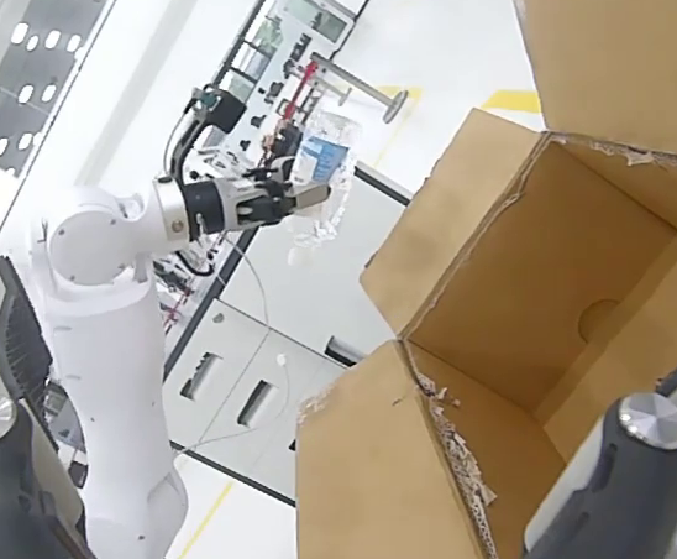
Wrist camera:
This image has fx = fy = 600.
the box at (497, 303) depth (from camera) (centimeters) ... 55.3
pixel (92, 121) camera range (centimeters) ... 481.1
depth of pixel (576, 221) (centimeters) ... 53.0
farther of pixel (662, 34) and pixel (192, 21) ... pixel (192, 21)
